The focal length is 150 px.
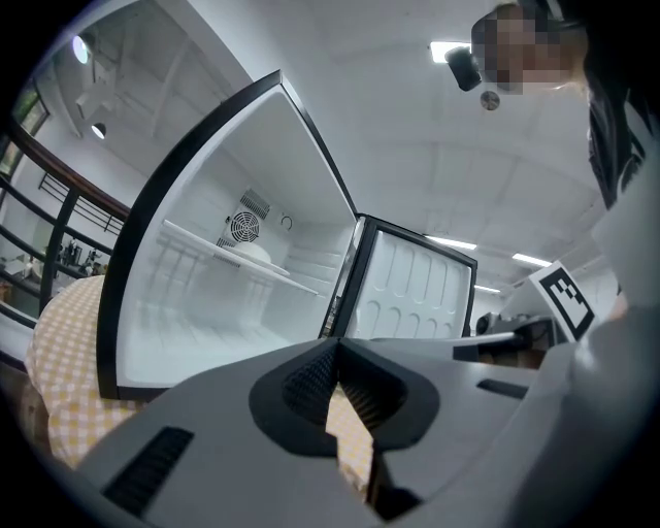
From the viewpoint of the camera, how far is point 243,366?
6.4 cm

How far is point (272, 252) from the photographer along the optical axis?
460 millimetres

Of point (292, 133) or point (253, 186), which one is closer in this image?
point (292, 133)

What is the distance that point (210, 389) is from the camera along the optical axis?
1.68 inches

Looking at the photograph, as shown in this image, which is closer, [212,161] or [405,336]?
[212,161]

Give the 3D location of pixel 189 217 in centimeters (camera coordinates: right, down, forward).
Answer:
(-29.2, -9.6, 24.7)

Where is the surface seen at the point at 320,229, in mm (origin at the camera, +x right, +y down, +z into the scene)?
(-36, -108, 486)

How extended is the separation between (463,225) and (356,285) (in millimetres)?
3609

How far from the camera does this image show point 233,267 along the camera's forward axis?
1.184 ft

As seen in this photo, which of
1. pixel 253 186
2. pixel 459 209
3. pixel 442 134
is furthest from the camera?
pixel 459 209

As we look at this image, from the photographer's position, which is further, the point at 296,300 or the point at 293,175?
the point at 296,300

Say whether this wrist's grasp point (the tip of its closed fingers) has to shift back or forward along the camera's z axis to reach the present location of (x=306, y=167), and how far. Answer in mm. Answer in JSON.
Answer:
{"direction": "forward", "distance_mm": 189}

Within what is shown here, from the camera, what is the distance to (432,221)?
292.3 centimetres

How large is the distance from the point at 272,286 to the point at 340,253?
0.24 meters

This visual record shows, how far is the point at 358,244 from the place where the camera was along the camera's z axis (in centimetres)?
42.1

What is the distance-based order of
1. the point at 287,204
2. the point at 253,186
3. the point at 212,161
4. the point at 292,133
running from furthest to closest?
the point at 287,204
the point at 253,186
the point at 212,161
the point at 292,133

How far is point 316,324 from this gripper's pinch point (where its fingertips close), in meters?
0.30

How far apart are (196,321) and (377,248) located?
48.5 centimetres

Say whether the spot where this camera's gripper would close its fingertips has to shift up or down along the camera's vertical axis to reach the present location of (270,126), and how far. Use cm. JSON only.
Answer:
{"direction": "up", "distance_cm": 29.7}

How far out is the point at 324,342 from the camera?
9.7 centimetres

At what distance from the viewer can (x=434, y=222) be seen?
291.6 centimetres

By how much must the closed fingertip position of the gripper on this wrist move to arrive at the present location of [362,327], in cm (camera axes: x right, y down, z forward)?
(7.0, 10.8, 26.4)

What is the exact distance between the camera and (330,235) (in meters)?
0.46

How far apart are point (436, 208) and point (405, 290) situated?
307.3 centimetres

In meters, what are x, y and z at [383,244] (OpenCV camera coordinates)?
(0.145, -0.053, 0.425)

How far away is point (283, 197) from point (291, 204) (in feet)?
0.12

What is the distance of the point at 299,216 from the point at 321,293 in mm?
264
